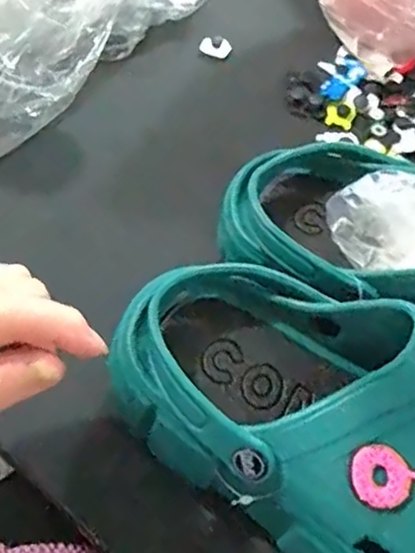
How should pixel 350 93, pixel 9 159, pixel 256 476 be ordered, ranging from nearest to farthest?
pixel 256 476 < pixel 9 159 < pixel 350 93

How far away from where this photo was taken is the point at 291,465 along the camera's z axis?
0.31 metres

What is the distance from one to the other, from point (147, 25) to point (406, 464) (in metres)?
0.41

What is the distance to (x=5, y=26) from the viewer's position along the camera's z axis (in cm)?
47.6

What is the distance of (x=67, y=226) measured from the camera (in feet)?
1.61

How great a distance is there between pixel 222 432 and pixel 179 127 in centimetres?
29.2

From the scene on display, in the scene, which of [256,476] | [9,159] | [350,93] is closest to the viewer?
[256,476]

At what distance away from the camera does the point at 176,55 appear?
0.53m

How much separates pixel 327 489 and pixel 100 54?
372 mm

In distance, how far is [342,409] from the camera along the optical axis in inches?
12.17

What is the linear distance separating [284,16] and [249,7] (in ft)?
0.11

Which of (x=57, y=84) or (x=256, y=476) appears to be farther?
(x=57, y=84)

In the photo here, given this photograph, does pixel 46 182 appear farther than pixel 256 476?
Yes

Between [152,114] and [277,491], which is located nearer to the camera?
[277,491]

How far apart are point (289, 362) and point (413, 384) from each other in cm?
6.4

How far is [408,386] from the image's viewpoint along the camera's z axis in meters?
0.30

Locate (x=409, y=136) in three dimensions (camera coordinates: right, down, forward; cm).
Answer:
(15.8, -11.2, 50.5)

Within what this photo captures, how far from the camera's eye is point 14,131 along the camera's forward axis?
473mm

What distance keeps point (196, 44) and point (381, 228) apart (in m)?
0.27

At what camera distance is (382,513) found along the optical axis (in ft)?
0.99

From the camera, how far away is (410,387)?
0.30m

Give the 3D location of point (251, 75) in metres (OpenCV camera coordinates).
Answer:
(0.039, -0.179, 0.543)

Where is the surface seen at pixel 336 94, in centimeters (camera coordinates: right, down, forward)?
(10.7, -15.3, 51.9)
